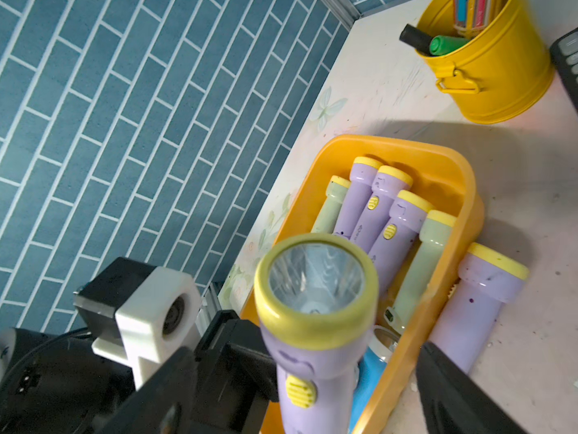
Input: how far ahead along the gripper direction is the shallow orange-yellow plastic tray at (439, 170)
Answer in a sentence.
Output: Depth-wise, along the approach, the shallow orange-yellow plastic tray lies in front of the fingers by 221 millimeters.
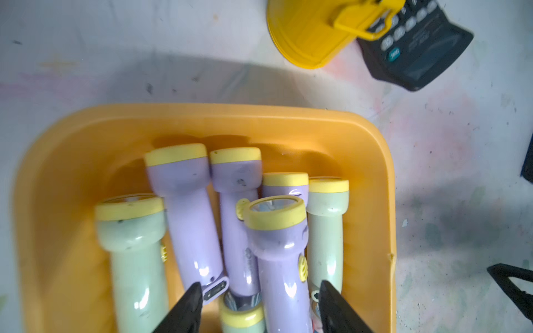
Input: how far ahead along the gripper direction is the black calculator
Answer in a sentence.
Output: Depth-wise, along the approach, the black calculator lies in front of the fingers by 201 millimeters.
